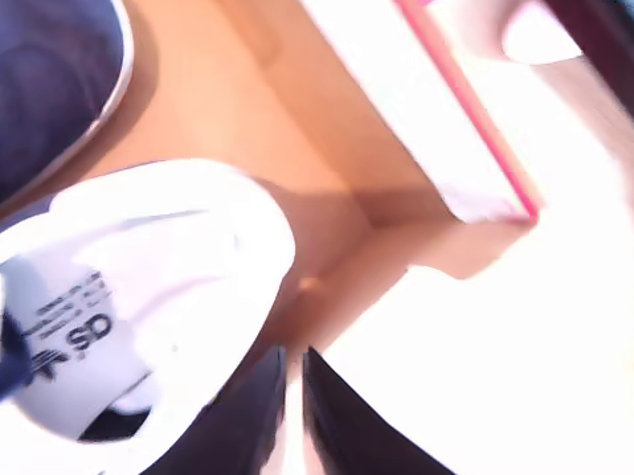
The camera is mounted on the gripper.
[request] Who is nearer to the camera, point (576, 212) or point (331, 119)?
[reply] Point (331, 119).
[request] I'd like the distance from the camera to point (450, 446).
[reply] 28.7 centimeters.
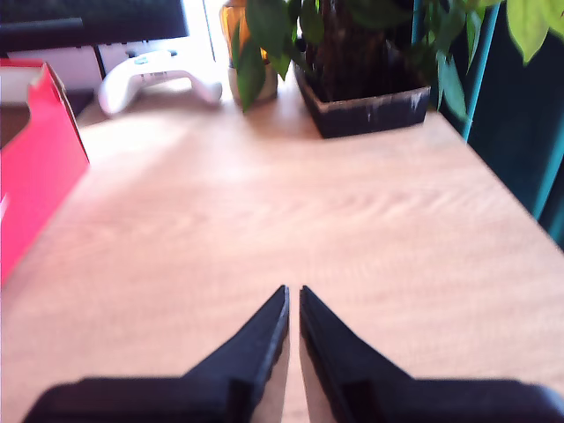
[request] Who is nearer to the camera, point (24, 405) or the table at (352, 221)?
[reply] Point (24, 405).
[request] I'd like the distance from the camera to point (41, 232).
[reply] 35.4 centimeters.
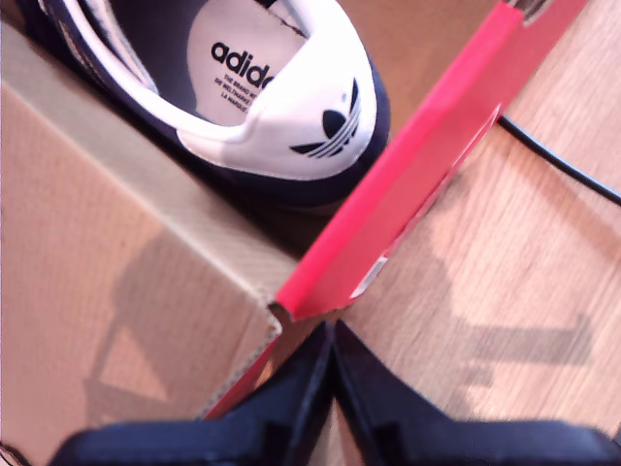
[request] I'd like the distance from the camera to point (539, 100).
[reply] 19.6 centimeters.
